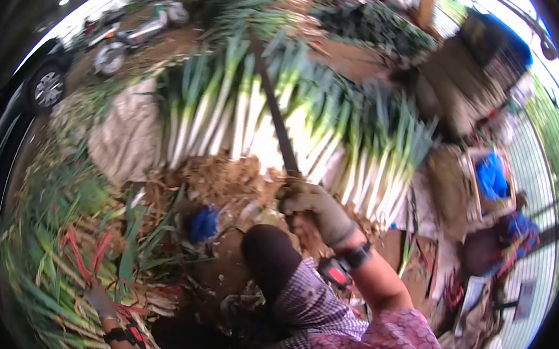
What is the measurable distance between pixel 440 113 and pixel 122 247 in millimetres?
1742

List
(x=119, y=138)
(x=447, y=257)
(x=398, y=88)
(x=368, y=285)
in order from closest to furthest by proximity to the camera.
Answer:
(x=368, y=285)
(x=447, y=257)
(x=119, y=138)
(x=398, y=88)

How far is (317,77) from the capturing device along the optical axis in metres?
0.955

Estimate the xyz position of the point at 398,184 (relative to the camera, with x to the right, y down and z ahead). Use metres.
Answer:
(0.556, 0.047, 0.824)

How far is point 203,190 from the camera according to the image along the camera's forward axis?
85.9cm

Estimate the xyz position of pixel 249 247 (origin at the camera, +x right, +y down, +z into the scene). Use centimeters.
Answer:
(-6.4, 15.7, 40.8)

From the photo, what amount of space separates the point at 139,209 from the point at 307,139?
84.8 cm

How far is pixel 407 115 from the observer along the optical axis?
884 mm

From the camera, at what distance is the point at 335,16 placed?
1422mm

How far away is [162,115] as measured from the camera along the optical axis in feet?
3.322

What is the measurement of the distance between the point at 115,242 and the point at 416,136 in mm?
1454

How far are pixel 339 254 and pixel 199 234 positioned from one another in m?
0.635

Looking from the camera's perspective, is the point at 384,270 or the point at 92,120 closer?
the point at 384,270

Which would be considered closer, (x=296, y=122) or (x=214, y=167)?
(x=214, y=167)

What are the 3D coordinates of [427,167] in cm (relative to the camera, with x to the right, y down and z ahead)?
(78.5, -3.4, 85.9)

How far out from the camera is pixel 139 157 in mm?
929

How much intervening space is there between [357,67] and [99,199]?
186.5cm

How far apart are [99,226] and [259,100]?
0.836m

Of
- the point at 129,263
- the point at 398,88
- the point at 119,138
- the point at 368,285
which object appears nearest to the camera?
the point at 368,285

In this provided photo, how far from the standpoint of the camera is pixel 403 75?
1.077 metres

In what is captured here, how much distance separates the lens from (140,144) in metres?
0.955

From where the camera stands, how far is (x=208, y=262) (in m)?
0.755

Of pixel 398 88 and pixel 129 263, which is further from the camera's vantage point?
pixel 398 88
